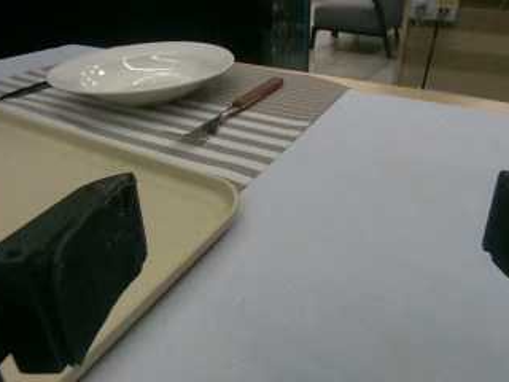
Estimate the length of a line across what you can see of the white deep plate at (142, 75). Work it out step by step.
True size: about 19.1 cm
Edges: (52, 84), (229, 66)
Size in the image = sqrt((229 - 52)^2 + (84 - 66)^2) = 178 px
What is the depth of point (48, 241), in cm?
5.8
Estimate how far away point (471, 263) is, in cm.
20.1
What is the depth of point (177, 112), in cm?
38.6
